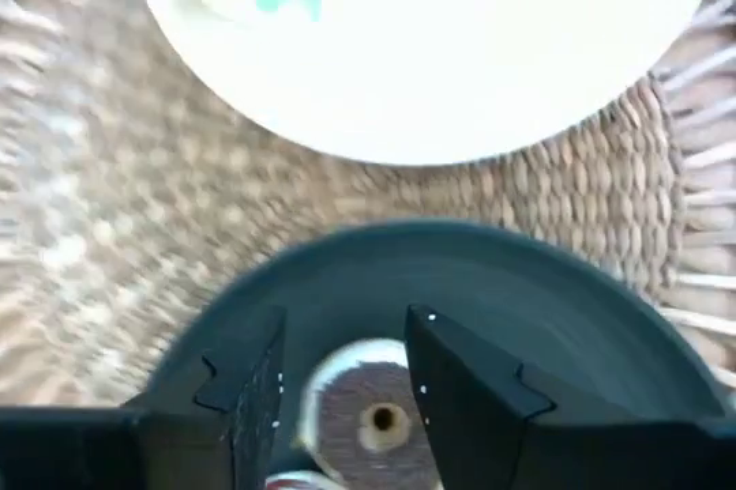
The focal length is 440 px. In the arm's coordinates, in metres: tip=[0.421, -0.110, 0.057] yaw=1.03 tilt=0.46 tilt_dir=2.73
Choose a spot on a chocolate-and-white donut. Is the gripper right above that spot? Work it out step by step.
Chocolate-and-white donut: pixel (371, 407)
Going straight down, the gripper lands at: (341, 317)
Gap right in the image ≈ 0.008 m
Gap up in the image ≈ -0.028 m
Image right, in the arm's axes = (cos(yaw), sin(yaw)) = (cos(1.03), sin(1.03)) = (0.515, 0.857)
Image up, in the arm's axes = (-sin(yaw), cos(yaw)) = (-0.857, 0.515)
Move = gap right × image right + gap up × image up = 0.008 × (0.515, 0.857) + (-0.028) × (-0.857, 0.515) = (0.028, -0.008) m
Goal = tip + move = (0.421, -0.110) + (0.028, -0.008) = (0.449, -0.118) m
Distance to move = √(0.028² + (-0.008)²) = 0.029 m
Lined up (within 0.02 m)? 0.029 ≥ 0.02, so no
